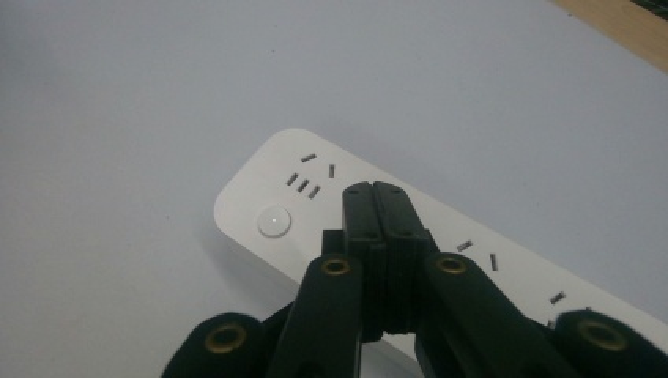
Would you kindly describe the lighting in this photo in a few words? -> Dim and fairly even.
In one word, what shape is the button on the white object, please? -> Round
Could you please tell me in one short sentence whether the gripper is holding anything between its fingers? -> No, the gripper's fingers are closed together with nothing visible between them.
Give me the depth of the round white button at 273,221. (Unit: mm) Number only. -> 151
